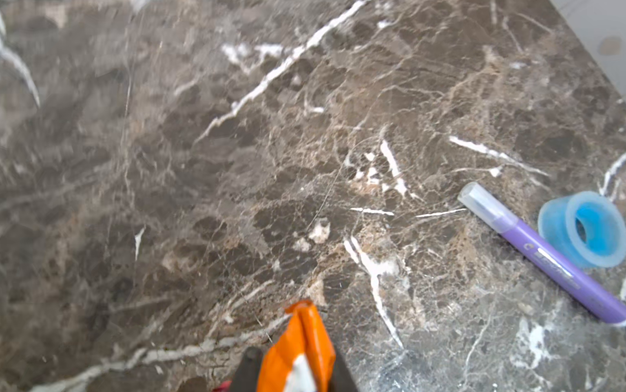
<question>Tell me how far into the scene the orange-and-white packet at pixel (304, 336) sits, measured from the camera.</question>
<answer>Around 0.083m</answer>
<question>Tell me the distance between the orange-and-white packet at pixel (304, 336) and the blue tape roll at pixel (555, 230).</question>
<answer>Around 0.211m</answer>
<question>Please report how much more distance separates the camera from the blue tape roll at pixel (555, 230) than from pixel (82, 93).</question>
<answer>Around 0.040m</answer>
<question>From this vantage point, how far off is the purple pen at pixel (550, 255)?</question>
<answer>Around 0.196m</answer>
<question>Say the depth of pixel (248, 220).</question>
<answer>Around 0.169m</answer>
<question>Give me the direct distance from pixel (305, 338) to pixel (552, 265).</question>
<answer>Around 0.199m</answer>
